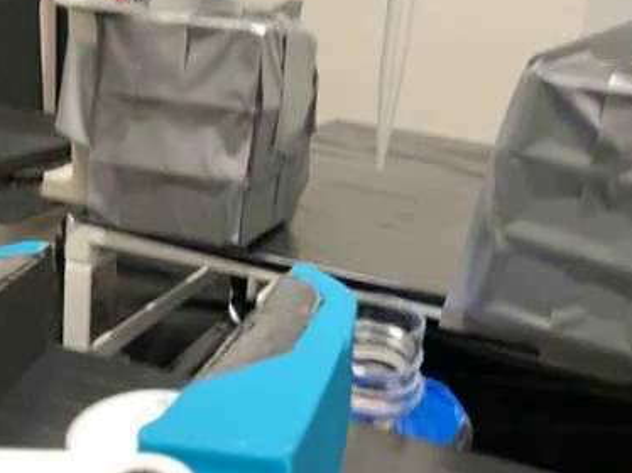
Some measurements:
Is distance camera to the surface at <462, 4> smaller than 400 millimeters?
No.
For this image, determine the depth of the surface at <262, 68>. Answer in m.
0.359 meters.
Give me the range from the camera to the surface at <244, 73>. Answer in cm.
35.6 centimeters.
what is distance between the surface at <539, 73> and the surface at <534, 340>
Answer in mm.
117 millimeters.
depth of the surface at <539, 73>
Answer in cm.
29.0 centimeters.
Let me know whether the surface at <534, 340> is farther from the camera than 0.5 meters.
No.
